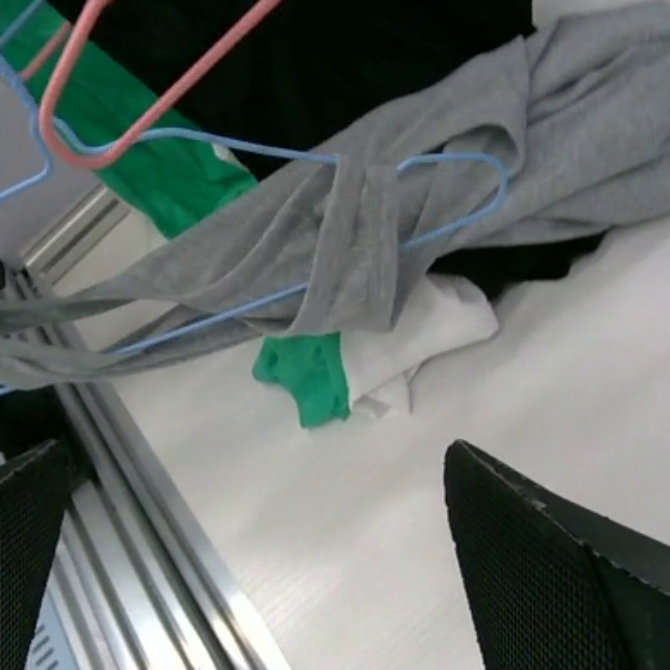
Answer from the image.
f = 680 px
Q1. Would the grey garment at column 612, row 121 be cut away before the middle if you cropped the photo bit by bit from its right side?
A1. yes

Q2. When the green garment at column 175, row 180 is dragged toward the photo's centre, which side of it leads, right or left?
A2. right

Q3. Would nudging the camera rightward bring the grey garment at column 612, row 121 closer to the middle of the view?
A3. yes

Q4. In photo terms, if a rope tied to the thin white garment at column 448, row 315 is pulled leftwards, does the thin white garment at column 448, row 315 move away from the centre or toward the centre?
A4. toward the centre

